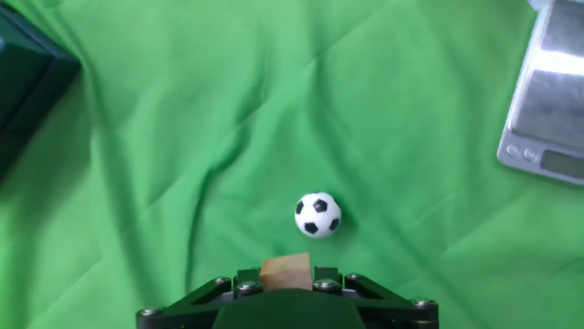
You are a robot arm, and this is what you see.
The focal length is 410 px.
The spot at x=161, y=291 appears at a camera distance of 341 millimetres.
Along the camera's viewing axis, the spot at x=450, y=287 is 316 millimetres out.
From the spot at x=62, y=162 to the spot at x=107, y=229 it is 69 millimetres.
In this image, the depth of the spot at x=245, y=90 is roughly 332 millimetres.
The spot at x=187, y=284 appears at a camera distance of 338 millimetres.
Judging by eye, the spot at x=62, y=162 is 350 millimetres from the camera.
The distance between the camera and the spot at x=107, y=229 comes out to 345 millimetres.
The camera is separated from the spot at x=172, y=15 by 337 millimetres.
